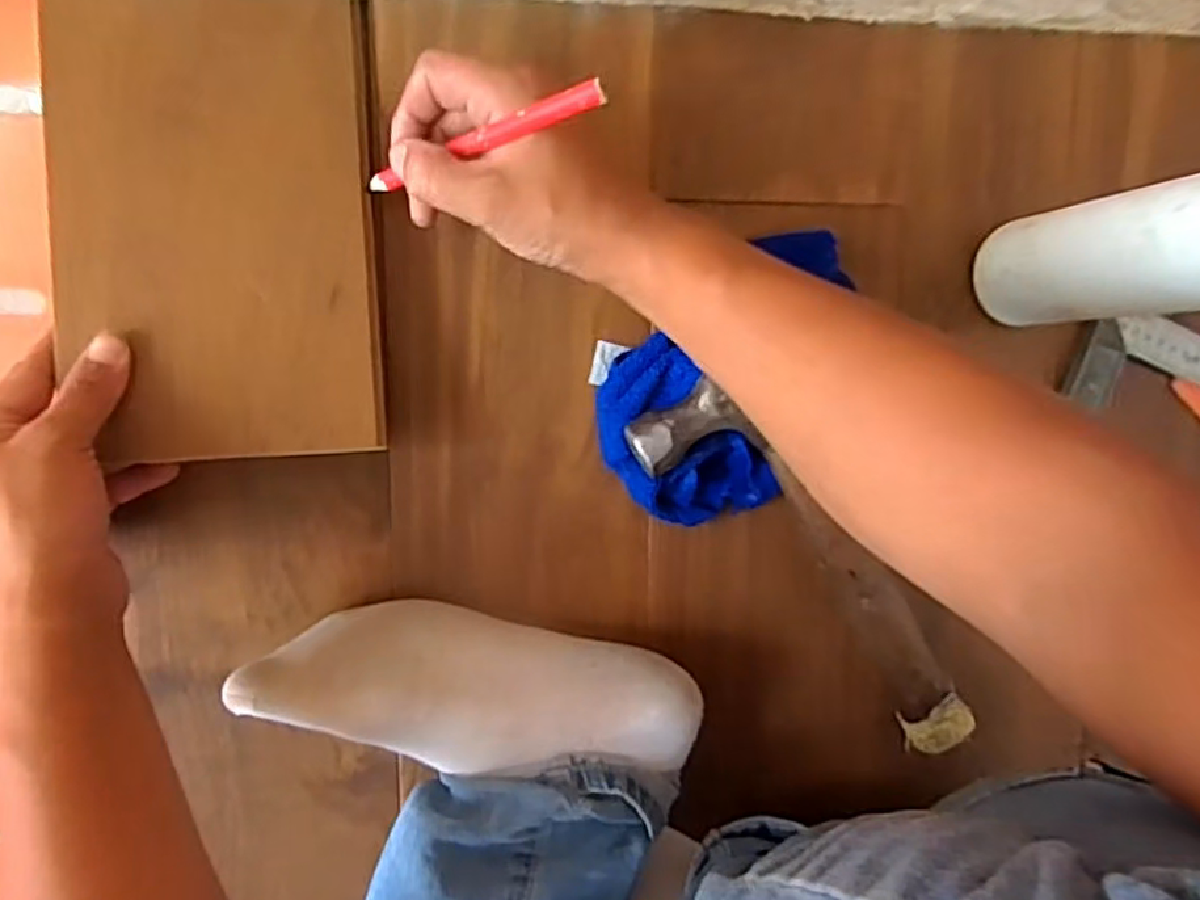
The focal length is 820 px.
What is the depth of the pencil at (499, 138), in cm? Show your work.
Opposite edges: (368, 187), (603, 89)
Physical size parallel to the image plane ≈ 11.9 cm
Size in the image = √((603 − 368)² + (187 − 89)²) = 255 px
Depth = focal length × physical size ÷ size in the image = 820 × 11.9 ÷ 255 = 38.3 cm
